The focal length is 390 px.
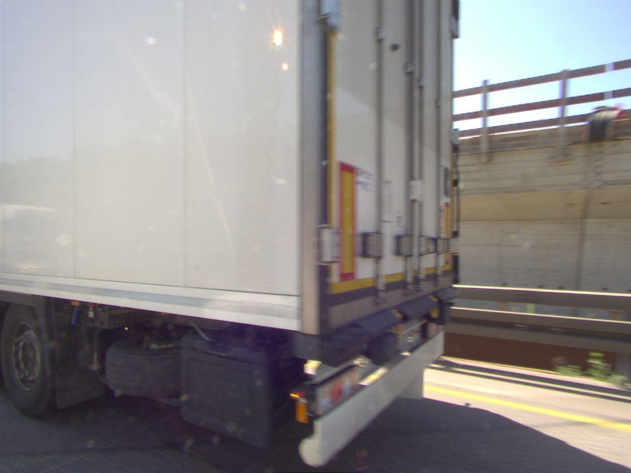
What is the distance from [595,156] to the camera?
742cm

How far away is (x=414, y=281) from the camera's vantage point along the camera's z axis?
6.73ft

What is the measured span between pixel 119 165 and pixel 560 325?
26.3 ft

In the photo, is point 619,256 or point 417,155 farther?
point 619,256

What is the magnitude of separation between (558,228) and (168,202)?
8.95 meters

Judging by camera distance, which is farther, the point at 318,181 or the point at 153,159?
the point at 153,159

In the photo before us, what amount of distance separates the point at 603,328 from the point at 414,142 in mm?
8653

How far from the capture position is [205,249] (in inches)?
83.1

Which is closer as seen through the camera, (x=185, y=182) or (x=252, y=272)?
(x=252, y=272)

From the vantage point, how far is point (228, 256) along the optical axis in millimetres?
2020

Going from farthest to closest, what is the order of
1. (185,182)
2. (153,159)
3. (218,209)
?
(153,159) → (185,182) → (218,209)

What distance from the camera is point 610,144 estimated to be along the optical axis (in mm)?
7308

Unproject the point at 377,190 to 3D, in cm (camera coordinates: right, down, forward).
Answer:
(25, -18, 158)

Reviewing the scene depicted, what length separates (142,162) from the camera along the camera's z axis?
2.39 m

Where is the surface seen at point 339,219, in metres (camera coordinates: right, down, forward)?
(0.09, -0.06, 1.48)

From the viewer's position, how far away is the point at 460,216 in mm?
3057

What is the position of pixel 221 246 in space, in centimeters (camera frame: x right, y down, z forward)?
(-50, 5, 206)

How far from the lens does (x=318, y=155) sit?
1601 mm

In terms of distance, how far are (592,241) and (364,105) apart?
886 centimetres

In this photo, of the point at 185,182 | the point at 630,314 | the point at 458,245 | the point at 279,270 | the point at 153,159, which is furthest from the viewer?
the point at 630,314

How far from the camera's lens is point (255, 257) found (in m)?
1.92

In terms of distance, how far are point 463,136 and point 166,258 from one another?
2.42 metres

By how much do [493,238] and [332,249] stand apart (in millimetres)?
8786
